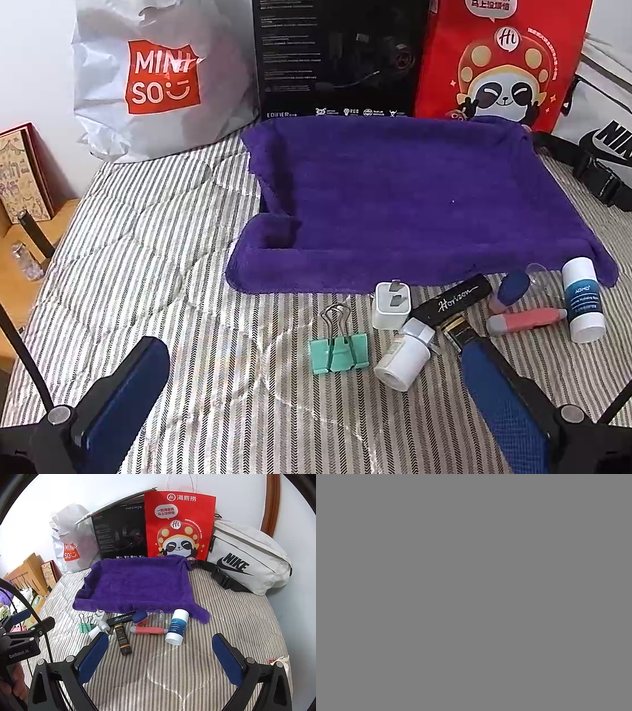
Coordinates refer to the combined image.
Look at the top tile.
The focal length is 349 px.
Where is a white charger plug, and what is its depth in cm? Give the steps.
Position in the image: (391, 306)
Opposite edges: (371, 305), (411, 307)
Size in pixels = sqrt((411 - 371)^2 + (307 - 305)^2) = 40 px
Real size: about 2.9 cm
Distance = focal length * real size / size in pixels = 349 * 2.9 / 40 = 25.3 cm
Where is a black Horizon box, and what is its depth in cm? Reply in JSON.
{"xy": [453, 300], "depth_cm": 26.5}
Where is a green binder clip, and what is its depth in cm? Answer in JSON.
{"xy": [338, 351], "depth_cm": 23.7}
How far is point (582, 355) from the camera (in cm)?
23.1
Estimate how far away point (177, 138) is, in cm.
38.8
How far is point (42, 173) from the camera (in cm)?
56.1
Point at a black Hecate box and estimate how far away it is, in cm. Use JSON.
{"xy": [339, 39], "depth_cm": 36.4}
